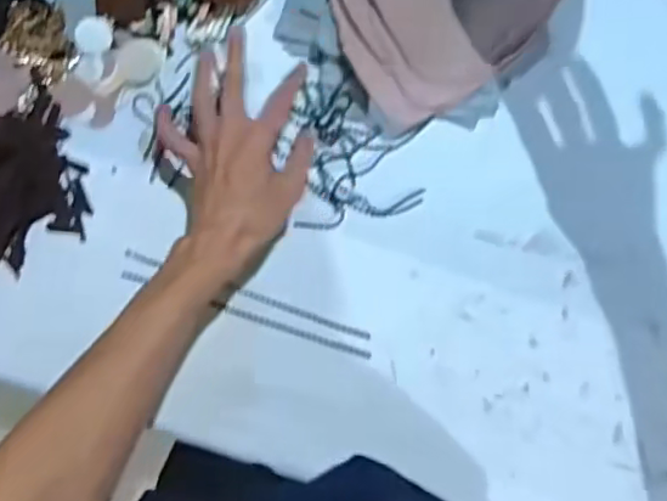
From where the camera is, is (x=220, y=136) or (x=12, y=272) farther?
(x=12, y=272)

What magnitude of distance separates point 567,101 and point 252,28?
0.297 m

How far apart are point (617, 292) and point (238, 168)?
1.228 ft

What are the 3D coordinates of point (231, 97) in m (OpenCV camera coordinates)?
(-0.083, -0.123, 0.538)

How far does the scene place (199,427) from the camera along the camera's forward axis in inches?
24.81

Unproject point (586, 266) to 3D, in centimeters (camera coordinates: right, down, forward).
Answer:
(21.9, 0.9, 68.2)

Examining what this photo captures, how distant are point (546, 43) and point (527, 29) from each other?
1.52 inches

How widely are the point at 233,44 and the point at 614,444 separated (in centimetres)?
47.9

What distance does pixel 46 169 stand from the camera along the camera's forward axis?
0.620 m

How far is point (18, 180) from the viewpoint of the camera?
61.5cm

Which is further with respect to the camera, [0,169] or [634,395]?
[634,395]

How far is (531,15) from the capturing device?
61.3 cm

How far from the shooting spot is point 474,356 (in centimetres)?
67.9

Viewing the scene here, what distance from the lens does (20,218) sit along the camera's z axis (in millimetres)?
622

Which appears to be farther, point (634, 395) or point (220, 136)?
point (634, 395)

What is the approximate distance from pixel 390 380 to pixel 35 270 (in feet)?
1.130

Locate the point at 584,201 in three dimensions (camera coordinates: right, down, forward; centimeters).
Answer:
(22.3, -5.0, 68.3)

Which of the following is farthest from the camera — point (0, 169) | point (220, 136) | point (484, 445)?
point (484, 445)

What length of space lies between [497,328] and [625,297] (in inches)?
4.59

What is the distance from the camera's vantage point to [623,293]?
0.691 m

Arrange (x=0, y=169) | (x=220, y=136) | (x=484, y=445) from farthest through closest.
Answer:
1. (x=484, y=445)
2. (x=0, y=169)
3. (x=220, y=136)

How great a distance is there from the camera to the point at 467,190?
0.667 metres

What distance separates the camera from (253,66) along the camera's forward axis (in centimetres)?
63.0
